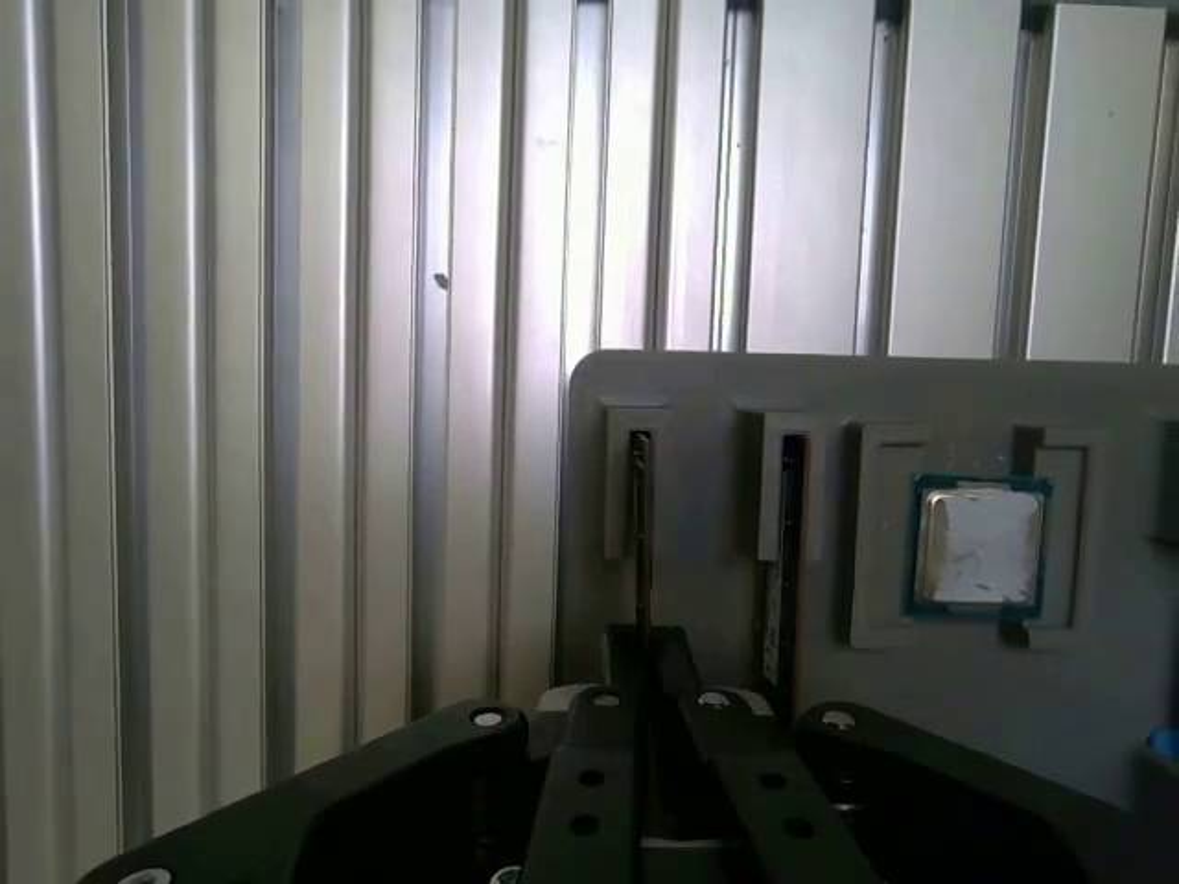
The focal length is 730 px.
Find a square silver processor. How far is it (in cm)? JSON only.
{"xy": [980, 535], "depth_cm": 18.1}
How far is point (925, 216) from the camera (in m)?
0.19
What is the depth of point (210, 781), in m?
0.20
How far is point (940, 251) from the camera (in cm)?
19.5
